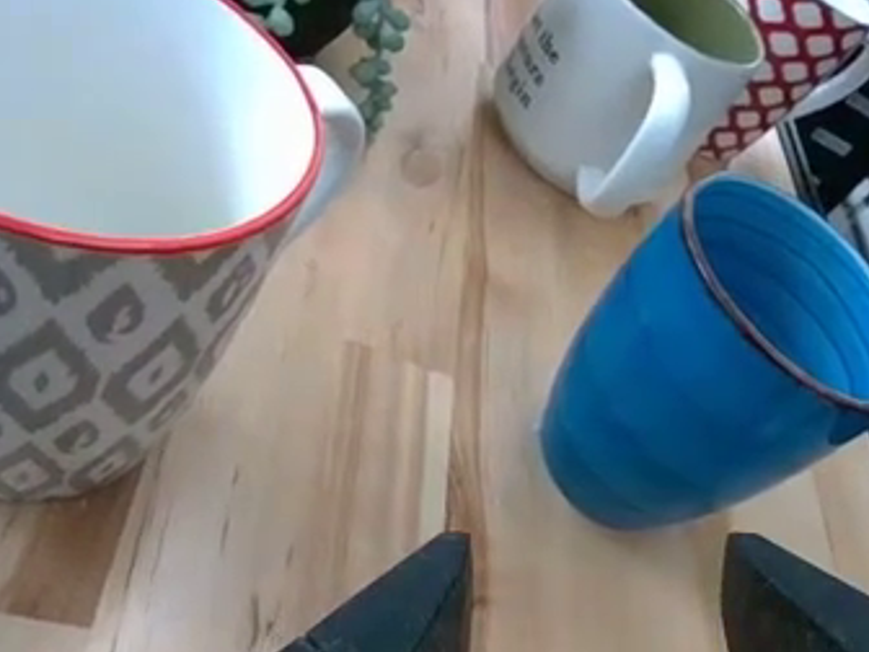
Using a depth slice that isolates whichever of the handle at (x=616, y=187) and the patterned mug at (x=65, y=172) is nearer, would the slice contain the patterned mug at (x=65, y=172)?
yes

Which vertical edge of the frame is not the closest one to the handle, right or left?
left

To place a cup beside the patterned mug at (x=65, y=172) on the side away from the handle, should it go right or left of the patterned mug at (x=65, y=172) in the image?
left

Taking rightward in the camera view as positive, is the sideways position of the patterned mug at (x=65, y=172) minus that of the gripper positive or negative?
negative

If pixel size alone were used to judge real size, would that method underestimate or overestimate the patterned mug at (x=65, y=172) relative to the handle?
overestimate

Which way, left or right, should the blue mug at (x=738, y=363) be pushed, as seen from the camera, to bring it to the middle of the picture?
left

